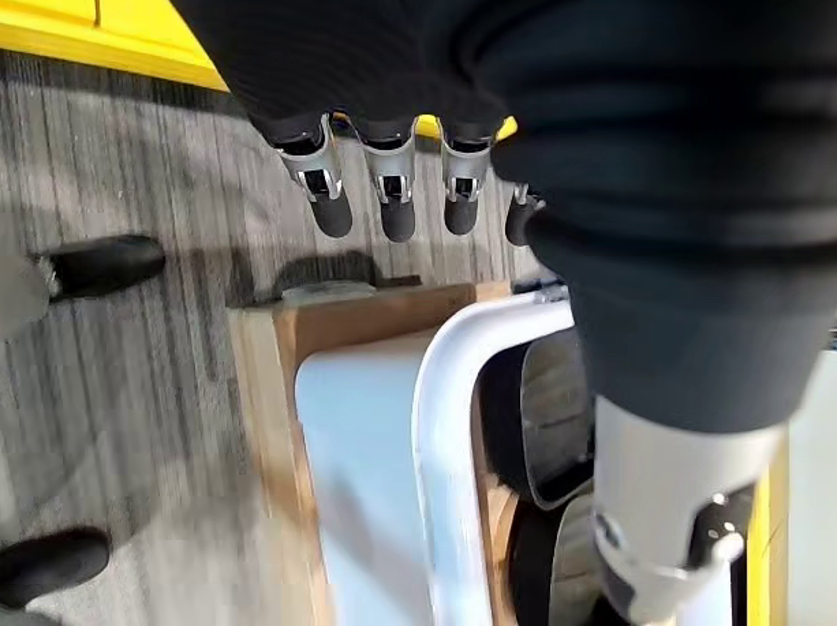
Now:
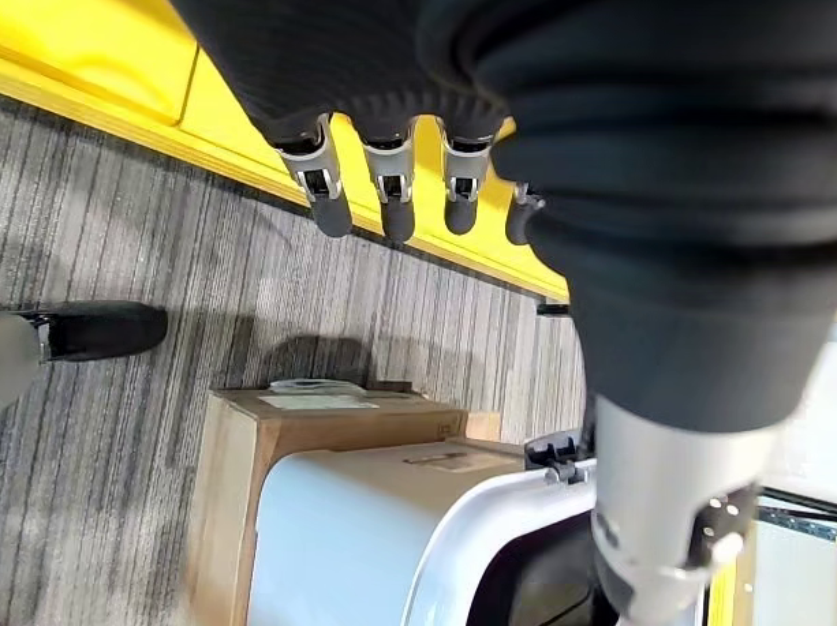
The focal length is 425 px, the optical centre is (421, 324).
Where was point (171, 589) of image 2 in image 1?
[245, 481]
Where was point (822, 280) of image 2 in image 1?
on the gripper
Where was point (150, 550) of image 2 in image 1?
[217, 454]
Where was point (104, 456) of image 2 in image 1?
[149, 379]
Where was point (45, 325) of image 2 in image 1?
[47, 261]
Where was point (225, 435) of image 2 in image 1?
[249, 339]
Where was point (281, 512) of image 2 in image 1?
[312, 386]
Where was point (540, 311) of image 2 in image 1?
hidden
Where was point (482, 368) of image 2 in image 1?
[489, 249]
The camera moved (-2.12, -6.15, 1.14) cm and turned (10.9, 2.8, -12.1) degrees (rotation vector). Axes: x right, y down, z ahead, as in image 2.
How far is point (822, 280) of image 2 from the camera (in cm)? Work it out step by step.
Match in image 1: it moves with the camera, so can't triangulate
Depth by eye ≈ 4.8 cm
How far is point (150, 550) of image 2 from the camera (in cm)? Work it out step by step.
Match in image 1: (217, 454)
Lens distortion: small
Corrected for the turn = (217, 454) rotated by (-10.9, -2.8, 12.1) degrees = (141, 499)
Parallax in y = 499 - 550 = -51 px
Pixels from centre = 499 - 324 = 175 px
Depth = (focal length * move down - pixels from centre * move ahead) / parallax = (425 * (-6.15) - 175 * 1.14) / (-51) = (-2613.75 - 199.5) / (-51) = -2813.25 / (-51) = 55.2 cm
